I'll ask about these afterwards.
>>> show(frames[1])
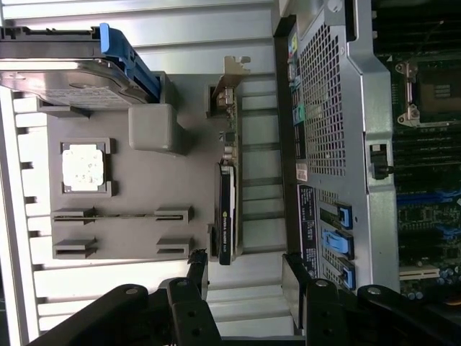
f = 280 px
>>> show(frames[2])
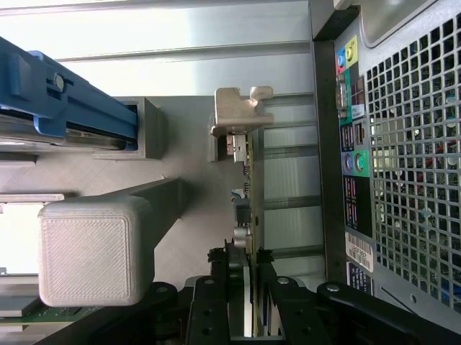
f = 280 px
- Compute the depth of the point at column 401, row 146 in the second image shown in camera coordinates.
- 5.4 in
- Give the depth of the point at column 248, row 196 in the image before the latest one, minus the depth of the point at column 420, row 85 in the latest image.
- 8.3 in
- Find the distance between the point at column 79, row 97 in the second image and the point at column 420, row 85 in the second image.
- 5.4 in
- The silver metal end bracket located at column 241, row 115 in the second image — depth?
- 4.8 in
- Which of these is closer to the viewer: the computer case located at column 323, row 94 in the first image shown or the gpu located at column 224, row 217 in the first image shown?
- The computer case
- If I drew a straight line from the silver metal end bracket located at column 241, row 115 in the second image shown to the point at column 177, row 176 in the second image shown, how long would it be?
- 4.2 in
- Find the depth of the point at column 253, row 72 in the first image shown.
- 12.7 in
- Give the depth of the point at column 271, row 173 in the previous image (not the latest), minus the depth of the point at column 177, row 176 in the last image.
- 4.5 in
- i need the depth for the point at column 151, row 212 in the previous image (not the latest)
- 12.7 in
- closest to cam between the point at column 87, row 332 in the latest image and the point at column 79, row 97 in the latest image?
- The point at column 87, row 332 in the latest image
